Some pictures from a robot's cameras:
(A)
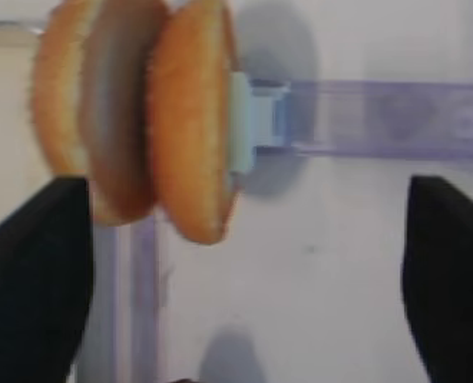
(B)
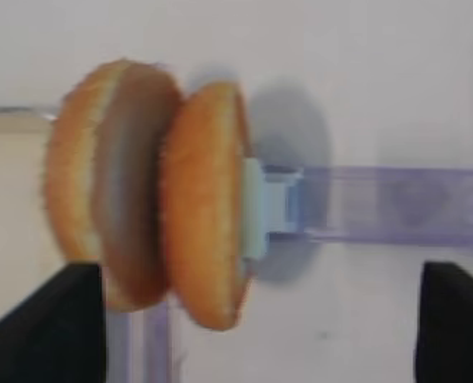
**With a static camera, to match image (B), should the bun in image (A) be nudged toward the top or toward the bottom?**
toward the bottom

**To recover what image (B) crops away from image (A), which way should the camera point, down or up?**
down

